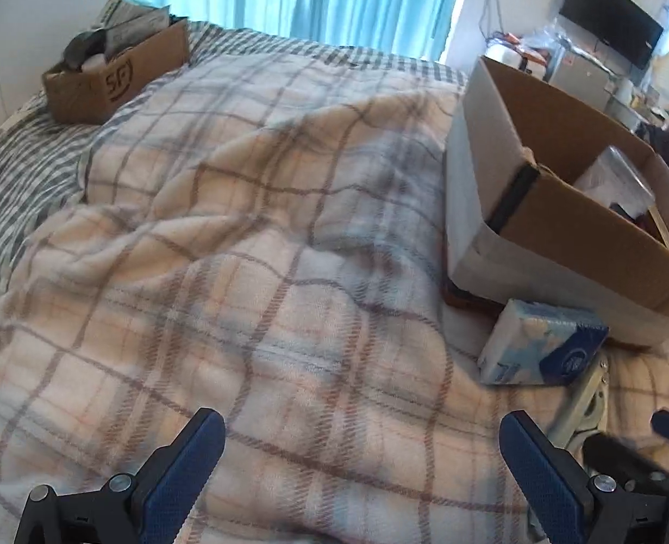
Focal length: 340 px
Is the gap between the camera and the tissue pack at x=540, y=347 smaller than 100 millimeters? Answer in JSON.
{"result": false}

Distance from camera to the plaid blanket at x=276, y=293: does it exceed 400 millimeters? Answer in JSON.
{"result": false}

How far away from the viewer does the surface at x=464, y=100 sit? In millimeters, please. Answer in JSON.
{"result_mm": 242}

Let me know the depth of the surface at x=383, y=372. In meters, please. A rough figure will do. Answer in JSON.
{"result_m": 0.16}

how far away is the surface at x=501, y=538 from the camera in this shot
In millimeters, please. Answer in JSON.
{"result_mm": 113}

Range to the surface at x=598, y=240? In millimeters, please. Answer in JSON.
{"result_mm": 124}

